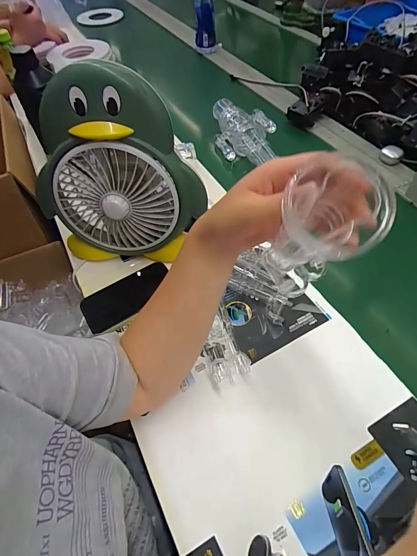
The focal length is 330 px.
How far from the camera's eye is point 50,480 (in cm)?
28.0

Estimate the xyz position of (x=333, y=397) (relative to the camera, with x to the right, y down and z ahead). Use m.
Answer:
(0.164, 0.157, 0.435)

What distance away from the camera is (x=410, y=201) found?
2.168 ft

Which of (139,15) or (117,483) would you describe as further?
(139,15)

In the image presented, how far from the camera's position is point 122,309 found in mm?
536

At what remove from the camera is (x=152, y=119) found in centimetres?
41.0

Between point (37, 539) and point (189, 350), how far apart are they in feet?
0.70

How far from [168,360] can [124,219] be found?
22.9cm

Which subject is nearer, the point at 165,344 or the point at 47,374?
the point at 47,374

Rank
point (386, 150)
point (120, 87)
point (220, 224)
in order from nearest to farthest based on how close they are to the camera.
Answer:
1. point (220, 224)
2. point (120, 87)
3. point (386, 150)

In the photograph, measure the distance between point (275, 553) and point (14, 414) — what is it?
0.982ft

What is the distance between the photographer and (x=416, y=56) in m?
0.70

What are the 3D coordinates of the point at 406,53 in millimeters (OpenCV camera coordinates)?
(431, -490, 716)

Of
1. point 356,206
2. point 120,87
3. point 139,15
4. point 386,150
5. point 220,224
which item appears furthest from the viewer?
point 139,15

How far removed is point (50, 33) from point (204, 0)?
21.35 inches

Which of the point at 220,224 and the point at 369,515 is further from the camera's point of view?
the point at 369,515

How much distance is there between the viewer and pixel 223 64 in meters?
1.14

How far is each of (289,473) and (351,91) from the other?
84.7cm

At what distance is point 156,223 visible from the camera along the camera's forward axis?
516 millimetres

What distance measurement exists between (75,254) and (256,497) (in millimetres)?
456

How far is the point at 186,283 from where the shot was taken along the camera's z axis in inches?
14.03

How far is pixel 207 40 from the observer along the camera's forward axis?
114.4 cm

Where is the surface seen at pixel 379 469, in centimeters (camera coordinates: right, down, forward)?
(19.9, 22.3, 38.7)
